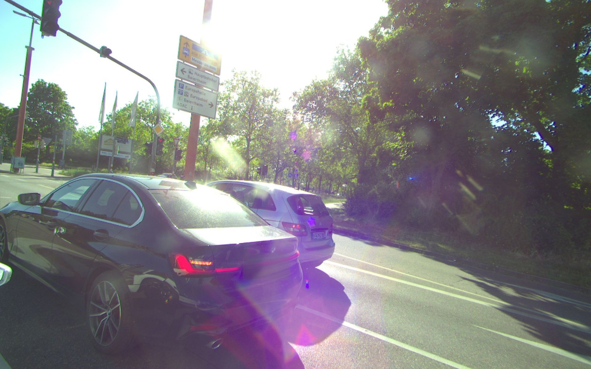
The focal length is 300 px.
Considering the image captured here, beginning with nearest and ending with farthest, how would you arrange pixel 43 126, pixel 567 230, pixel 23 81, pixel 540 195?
pixel 567 230, pixel 540 195, pixel 23 81, pixel 43 126

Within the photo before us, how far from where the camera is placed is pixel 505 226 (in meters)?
11.7

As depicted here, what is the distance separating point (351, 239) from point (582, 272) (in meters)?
7.16

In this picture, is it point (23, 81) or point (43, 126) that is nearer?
point (23, 81)

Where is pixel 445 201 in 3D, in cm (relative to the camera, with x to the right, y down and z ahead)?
(721, 42, 1472)

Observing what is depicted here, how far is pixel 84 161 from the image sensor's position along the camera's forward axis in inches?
2375

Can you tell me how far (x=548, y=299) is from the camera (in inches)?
260

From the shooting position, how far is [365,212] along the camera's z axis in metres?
16.8

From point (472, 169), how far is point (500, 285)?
33.9ft

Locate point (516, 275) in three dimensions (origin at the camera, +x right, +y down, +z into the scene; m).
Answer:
(6.30, 2.28, 8.70)

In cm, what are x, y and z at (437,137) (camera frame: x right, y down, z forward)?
(546, -206, 1176)

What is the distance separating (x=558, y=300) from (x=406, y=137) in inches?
374

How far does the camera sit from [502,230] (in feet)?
38.1

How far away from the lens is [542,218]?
10867mm

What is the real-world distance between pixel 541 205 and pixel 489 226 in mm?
2235

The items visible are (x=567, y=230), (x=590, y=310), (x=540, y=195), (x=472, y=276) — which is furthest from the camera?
(x=540, y=195)

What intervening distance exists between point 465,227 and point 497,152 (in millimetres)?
4778

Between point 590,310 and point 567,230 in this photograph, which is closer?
point 590,310

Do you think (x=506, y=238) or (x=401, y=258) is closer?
(x=401, y=258)

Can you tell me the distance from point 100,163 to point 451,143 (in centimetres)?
6949

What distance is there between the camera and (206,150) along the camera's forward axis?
5371 cm

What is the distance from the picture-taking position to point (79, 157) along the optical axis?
59.8 metres

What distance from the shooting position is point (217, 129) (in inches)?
1467
